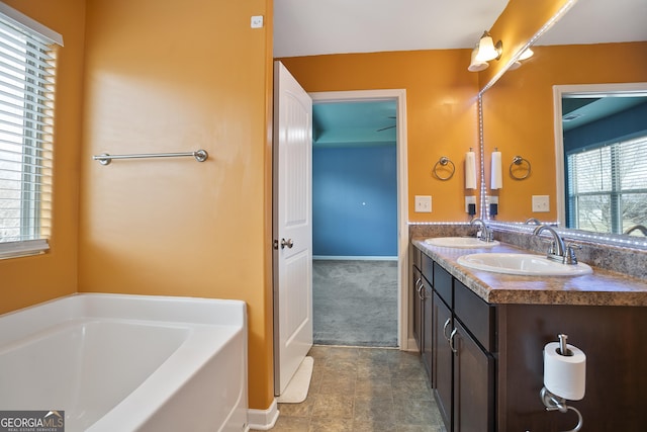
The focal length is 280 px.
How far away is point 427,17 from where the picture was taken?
1.90 m

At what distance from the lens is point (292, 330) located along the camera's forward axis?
71.2 inches

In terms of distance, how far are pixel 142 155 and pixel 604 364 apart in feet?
6.62

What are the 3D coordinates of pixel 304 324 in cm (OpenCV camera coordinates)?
(-14, 79, 205)

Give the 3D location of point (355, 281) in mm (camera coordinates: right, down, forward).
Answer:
(505, 1042, 4434)

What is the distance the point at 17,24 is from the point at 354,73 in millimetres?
1955

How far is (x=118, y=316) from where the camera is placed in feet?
4.87

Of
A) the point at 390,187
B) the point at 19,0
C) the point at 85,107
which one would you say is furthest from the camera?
the point at 390,187

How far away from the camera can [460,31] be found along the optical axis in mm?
2031

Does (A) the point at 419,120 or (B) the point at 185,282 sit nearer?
(B) the point at 185,282

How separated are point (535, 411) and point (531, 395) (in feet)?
0.15

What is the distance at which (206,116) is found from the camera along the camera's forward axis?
4.85 feet

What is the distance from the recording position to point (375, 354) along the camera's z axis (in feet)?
7.09

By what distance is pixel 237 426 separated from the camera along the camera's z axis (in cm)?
130

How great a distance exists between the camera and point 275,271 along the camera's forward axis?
62.3 inches

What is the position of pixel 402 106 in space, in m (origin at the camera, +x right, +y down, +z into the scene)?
(0.63, -0.87, 2.24)

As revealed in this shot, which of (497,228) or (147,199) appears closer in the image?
(147,199)

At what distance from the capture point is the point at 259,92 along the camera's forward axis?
1436 mm

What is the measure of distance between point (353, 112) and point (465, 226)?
2903mm

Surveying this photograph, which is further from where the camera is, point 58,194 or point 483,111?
point 483,111

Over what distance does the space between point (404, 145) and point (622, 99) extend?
4.29ft

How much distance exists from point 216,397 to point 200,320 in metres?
0.41

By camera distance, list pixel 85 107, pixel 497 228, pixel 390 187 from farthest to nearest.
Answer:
pixel 390 187 > pixel 497 228 > pixel 85 107
